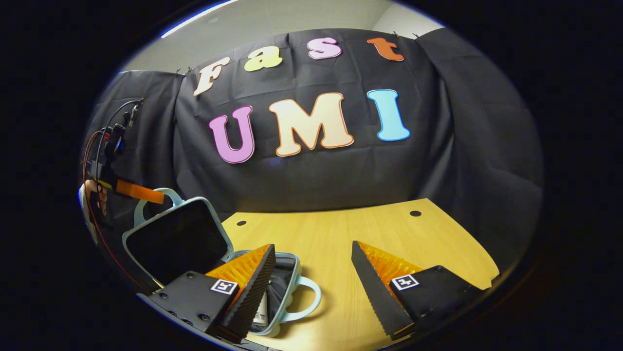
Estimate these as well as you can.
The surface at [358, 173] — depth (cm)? 72.3
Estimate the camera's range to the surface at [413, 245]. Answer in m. 0.408
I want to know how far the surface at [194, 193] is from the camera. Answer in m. 0.839
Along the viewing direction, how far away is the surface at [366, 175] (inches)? 28.4
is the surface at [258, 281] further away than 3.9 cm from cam Yep.
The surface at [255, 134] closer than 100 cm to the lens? Yep.
